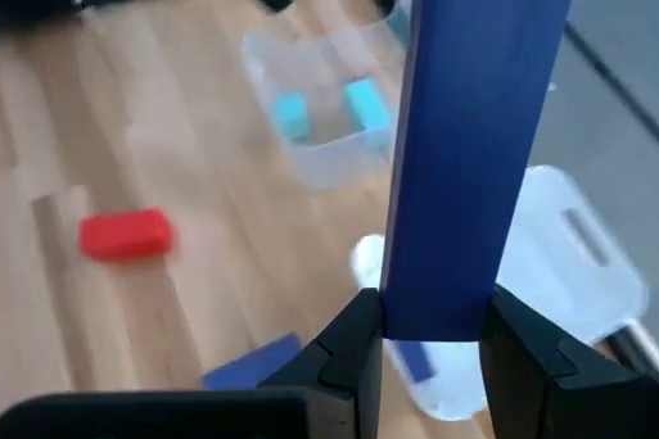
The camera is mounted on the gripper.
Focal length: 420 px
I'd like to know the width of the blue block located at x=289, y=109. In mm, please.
Approx. 32 mm

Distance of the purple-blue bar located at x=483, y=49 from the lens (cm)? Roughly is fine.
Approx. 7 cm

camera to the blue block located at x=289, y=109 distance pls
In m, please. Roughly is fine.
Approx. 0.40 m

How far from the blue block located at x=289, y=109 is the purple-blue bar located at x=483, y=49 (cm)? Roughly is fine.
Approx. 35 cm

